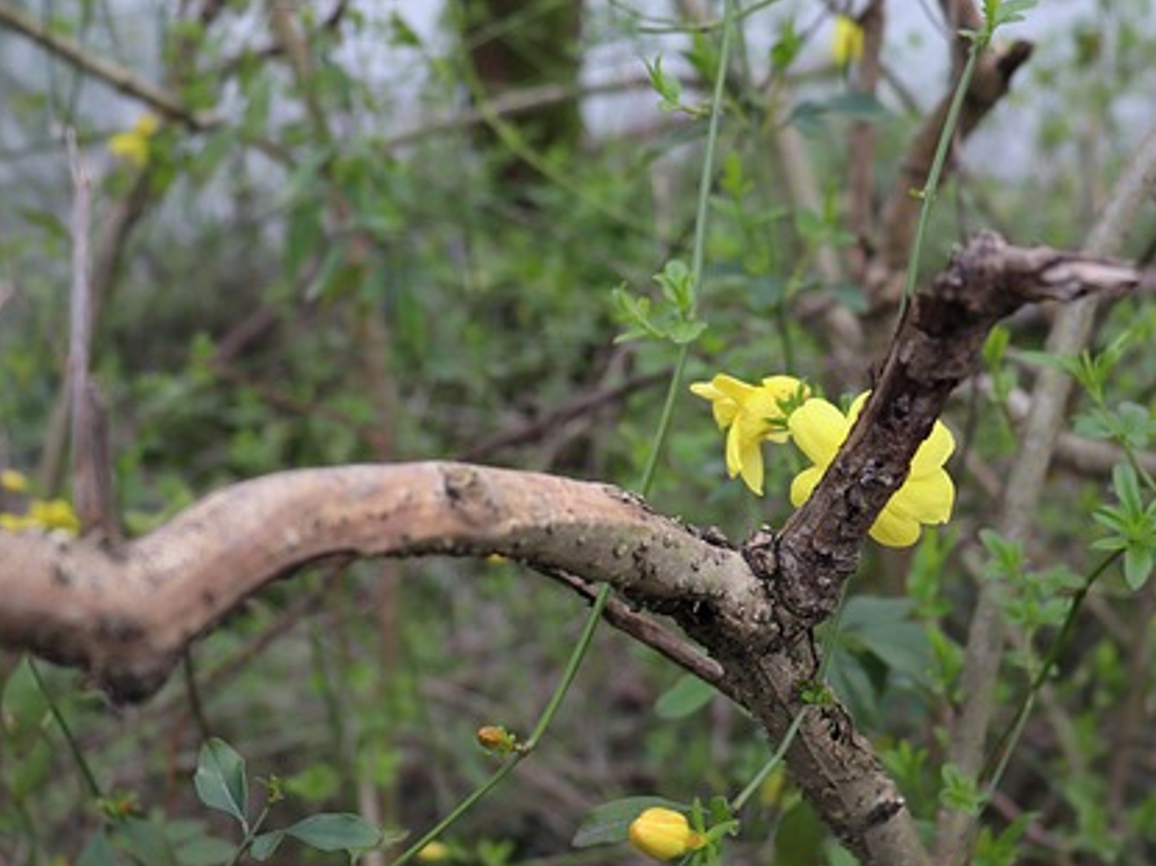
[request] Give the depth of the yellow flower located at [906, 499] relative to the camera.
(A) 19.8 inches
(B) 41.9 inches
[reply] (A) 19.8 inches
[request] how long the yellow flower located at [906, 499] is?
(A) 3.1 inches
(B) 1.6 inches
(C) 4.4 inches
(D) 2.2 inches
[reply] (B) 1.6 inches
